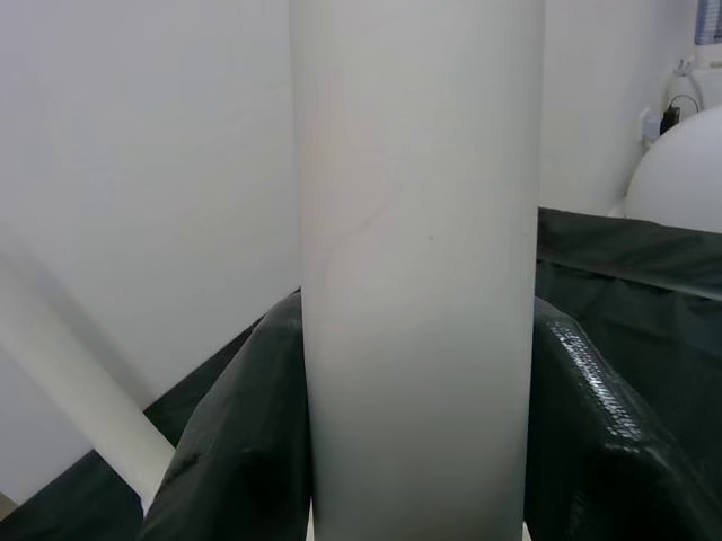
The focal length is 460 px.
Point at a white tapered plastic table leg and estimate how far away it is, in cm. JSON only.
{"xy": [417, 92], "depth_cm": 5.6}
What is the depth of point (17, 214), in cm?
36.5
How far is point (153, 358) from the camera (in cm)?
45.3
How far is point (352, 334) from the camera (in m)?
0.060
